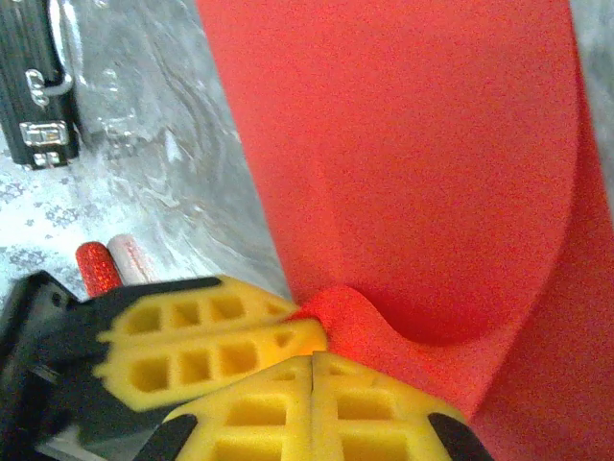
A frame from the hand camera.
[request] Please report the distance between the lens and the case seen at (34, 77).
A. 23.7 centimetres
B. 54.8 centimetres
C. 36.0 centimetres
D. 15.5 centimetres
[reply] C
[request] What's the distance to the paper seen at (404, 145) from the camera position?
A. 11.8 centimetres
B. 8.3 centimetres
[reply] B
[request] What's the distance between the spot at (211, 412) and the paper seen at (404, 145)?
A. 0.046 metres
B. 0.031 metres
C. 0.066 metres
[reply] C
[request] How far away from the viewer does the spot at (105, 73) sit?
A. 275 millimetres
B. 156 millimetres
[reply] A
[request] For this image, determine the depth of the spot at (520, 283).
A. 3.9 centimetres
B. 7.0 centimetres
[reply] B
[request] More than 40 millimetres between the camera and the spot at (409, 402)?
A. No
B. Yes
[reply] B
